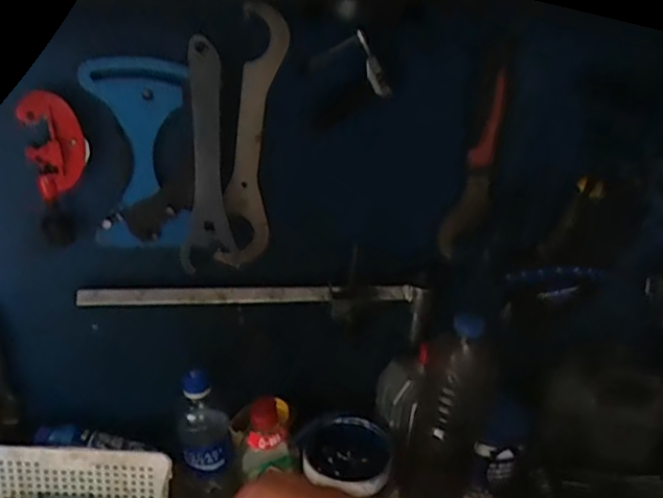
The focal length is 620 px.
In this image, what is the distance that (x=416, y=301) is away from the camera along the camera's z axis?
2.372ft

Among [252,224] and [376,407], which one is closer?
[252,224]

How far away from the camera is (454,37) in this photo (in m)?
0.471

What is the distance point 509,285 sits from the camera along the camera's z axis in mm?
741

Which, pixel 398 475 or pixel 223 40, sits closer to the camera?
pixel 223 40

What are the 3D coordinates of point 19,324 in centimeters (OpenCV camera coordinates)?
(-34.7, 8.4, 69.4)

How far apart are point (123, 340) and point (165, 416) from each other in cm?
11.5

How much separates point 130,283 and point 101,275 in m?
0.030

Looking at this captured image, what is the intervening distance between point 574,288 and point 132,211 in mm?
508

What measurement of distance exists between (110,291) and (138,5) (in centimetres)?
29.3

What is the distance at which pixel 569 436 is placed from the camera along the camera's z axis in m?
0.725

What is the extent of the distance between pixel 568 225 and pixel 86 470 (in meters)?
0.596

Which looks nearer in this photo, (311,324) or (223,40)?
(223,40)

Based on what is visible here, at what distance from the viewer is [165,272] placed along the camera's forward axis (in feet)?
2.224

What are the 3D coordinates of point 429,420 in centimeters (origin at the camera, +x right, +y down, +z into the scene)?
(10.5, 18.4, 66.9)

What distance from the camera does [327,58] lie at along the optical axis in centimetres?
64.8

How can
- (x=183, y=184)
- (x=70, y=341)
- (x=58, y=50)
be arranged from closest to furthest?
(x=58, y=50) → (x=183, y=184) → (x=70, y=341)

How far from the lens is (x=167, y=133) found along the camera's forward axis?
610mm

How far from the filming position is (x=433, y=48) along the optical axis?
0.514 m

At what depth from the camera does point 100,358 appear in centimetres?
72.5

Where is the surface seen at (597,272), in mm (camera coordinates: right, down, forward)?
(309, 27, 723)

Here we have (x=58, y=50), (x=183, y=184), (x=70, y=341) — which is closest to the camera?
(x=58, y=50)

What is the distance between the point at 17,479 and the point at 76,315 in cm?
19.7
